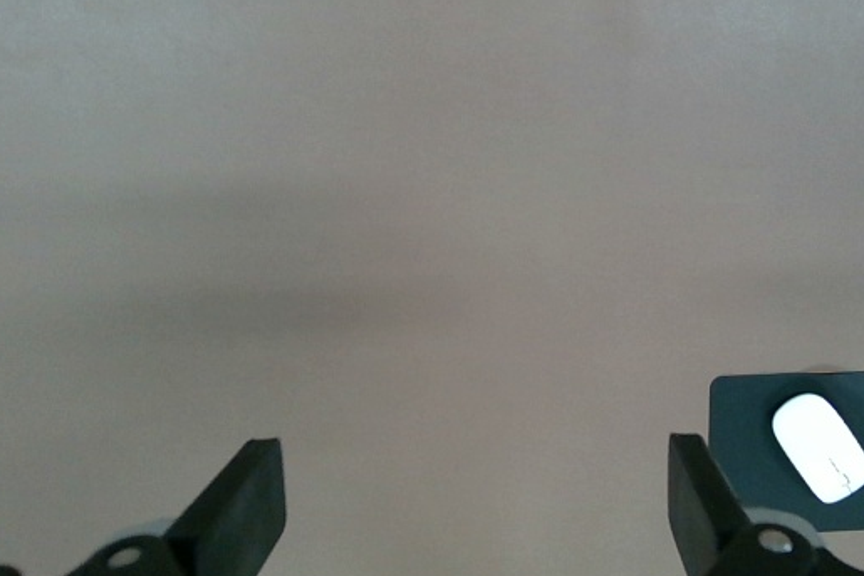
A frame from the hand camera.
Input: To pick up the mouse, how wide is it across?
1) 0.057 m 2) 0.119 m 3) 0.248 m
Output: 1
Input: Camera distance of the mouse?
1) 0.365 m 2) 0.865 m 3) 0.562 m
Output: 3
